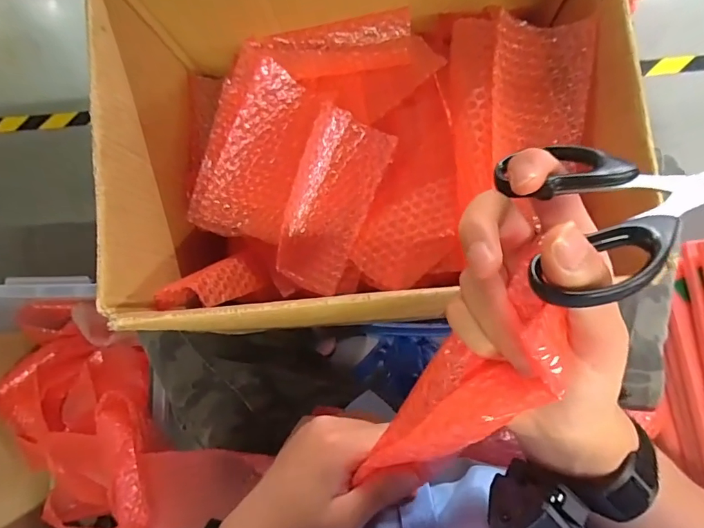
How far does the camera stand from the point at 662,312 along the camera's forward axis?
47.3 cm

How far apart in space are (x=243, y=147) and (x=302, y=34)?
0.14 meters

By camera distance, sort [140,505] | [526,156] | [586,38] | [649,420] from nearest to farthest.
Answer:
1. [526,156]
2. [586,38]
3. [649,420]
4. [140,505]

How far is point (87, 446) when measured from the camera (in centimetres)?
85.6

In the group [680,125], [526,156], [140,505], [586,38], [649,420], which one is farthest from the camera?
[680,125]

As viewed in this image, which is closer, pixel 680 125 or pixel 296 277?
pixel 296 277

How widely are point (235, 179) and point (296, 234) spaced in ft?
0.28

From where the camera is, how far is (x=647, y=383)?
17.53 inches

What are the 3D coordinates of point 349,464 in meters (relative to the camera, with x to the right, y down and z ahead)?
(-0.001, 0.138, 0.298)

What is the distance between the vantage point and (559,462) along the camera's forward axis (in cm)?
23.3

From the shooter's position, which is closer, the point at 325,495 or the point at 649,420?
the point at 325,495

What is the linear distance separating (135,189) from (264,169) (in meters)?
0.13

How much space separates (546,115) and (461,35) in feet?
0.34

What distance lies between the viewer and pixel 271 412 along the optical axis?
1.603 feet

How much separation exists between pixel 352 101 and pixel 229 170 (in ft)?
0.47

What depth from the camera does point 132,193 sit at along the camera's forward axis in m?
0.36

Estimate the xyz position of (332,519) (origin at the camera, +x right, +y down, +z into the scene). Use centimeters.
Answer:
(-1.3, 16.8, 28.5)

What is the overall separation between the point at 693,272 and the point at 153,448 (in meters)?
0.98

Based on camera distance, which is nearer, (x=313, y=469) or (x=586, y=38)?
(x=313, y=469)

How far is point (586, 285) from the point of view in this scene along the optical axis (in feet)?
0.54

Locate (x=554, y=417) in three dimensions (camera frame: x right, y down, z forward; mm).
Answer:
(99, 75, 211)

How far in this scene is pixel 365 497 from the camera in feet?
0.93

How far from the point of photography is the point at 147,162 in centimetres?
39.1
